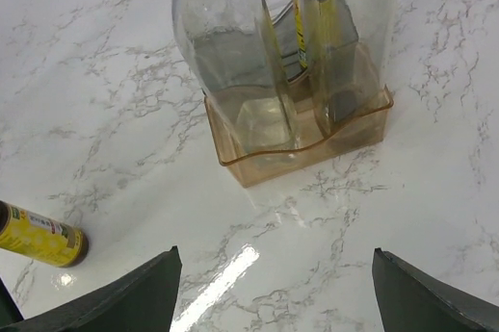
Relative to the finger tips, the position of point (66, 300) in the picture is lower.
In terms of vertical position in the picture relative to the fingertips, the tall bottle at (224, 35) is further up.
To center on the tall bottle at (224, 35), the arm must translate left.
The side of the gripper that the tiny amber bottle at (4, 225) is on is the left.
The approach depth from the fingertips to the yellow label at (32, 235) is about 12 cm.
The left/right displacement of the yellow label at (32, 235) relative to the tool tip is 22 cm to the left.
